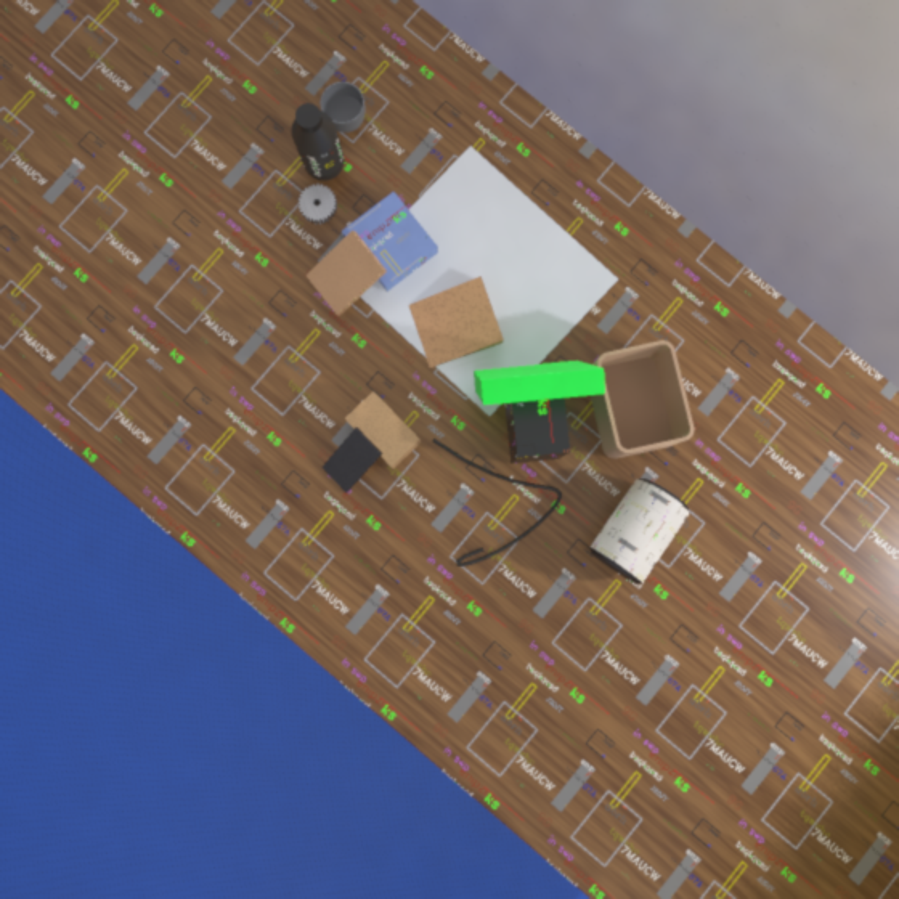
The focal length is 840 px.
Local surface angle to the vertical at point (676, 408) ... 0 degrees
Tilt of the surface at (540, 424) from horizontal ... 0 degrees
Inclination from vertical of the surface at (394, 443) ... 90 degrees
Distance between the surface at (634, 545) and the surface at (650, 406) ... 7.5 in
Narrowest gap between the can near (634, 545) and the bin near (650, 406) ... 1.2 in
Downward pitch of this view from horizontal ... 85 degrees
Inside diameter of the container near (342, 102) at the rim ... 2.1 in
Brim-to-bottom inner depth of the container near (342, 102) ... 1.1 in
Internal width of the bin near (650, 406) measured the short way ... 3.3 in
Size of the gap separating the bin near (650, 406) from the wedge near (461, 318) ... 4.5 in
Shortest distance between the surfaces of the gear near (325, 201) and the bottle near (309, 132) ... 0.4 in
